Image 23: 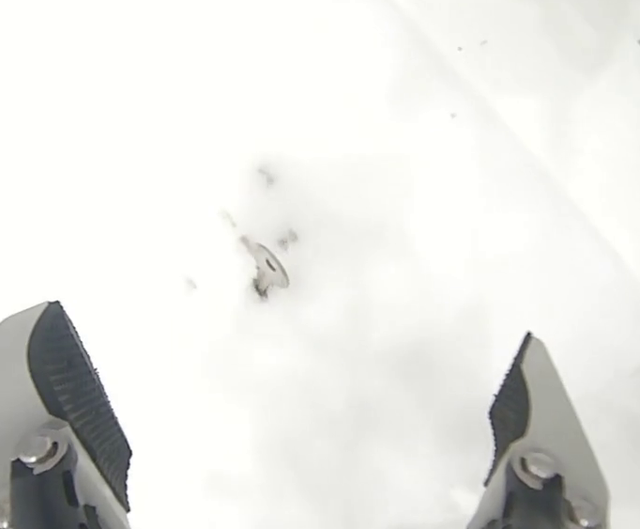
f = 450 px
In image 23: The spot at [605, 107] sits 0.161 m from the camera.
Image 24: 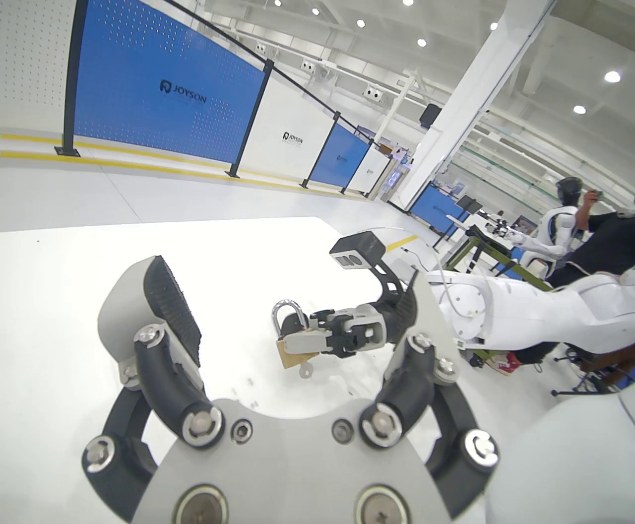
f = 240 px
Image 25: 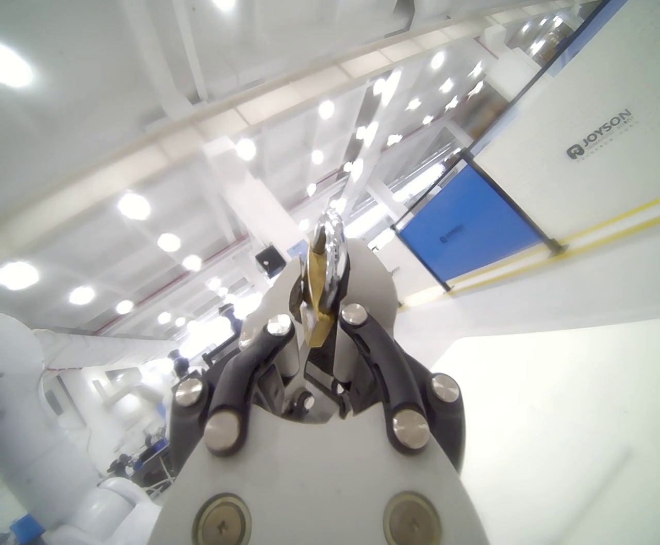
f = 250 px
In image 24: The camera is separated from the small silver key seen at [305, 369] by 0.314 m.
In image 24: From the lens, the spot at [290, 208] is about 2.649 m away.
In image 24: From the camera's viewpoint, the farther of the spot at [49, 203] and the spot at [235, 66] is the spot at [235, 66].
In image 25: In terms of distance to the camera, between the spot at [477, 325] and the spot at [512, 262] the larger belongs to the spot at [512, 262].
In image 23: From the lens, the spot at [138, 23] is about 0.201 m away.
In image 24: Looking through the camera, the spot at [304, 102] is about 2.723 m away.
